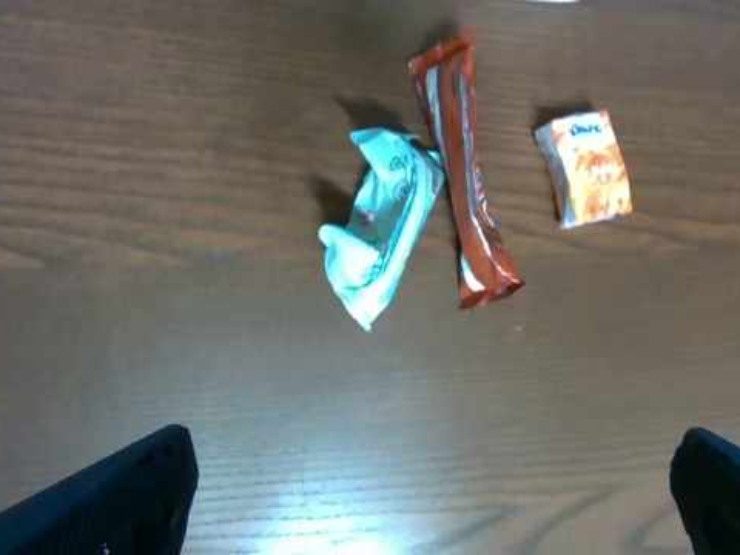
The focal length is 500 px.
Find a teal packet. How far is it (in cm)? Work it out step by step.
Pixel: (370, 245)
Endpoints: (337, 293), (407, 134)
Apparent size = √((407 - 337)² + (293 - 134)²) = 174 px
True size ≈ 10.2 cm
Distance = focal length · true size / apparent size = 500 · 10.2 / 174 = 29.3 cm
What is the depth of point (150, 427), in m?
0.295
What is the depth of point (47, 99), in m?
0.283
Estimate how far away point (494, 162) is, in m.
0.357
